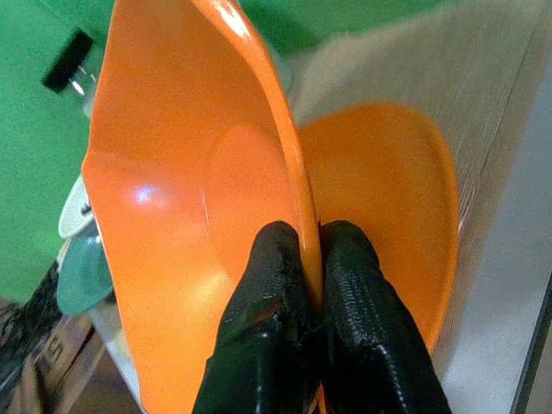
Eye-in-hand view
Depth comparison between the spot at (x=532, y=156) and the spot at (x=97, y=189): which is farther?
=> The spot at (x=97, y=189)
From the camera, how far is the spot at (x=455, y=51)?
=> 24.6cm
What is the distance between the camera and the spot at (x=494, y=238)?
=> 17.5cm
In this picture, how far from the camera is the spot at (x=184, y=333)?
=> 20.3cm
